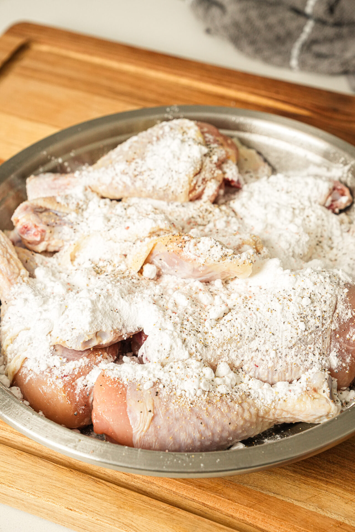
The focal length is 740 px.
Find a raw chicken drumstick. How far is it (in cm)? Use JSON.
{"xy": [205, 412], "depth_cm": 37.8}
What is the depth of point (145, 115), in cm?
54.0
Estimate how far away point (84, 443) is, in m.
0.364
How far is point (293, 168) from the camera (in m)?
0.543
